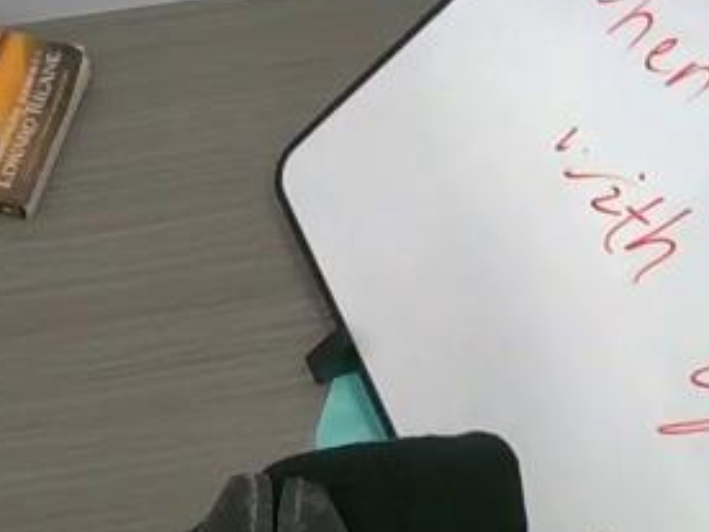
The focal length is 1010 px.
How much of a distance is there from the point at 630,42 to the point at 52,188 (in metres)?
0.372

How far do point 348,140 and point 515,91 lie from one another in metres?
0.108

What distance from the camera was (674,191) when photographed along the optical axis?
1.576 ft

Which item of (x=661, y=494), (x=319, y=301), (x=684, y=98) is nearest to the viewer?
(x=661, y=494)

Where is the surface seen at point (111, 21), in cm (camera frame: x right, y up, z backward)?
(-17.8, 17.7, -74.6)

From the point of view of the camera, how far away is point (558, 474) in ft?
1.574

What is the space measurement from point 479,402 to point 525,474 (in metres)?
0.045

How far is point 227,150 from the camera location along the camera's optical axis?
0.681m

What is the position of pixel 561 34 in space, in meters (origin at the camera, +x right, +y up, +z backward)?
(0.105, 0.117, -0.537)

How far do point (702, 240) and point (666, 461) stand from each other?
10.1cm

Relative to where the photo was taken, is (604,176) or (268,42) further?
(268,42)

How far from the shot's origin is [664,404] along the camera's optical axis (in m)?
0.458

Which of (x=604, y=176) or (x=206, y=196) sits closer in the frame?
(x=604, y=176)

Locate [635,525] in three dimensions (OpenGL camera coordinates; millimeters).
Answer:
(127, -117, -452)

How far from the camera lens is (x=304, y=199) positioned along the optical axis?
2.024ft

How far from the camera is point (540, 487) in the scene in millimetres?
483

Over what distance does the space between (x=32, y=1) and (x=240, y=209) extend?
23.3 cm

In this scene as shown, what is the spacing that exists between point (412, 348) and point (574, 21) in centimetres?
18.6

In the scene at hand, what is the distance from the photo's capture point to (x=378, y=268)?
1.874 feet

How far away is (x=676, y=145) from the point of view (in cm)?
48.5

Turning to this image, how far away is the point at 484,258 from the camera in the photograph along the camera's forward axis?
53.2 cm

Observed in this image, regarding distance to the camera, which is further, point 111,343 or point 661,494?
point 111,343

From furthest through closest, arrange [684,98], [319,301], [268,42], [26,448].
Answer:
[268,42] > [319,301] > [26,448] > [684,98]
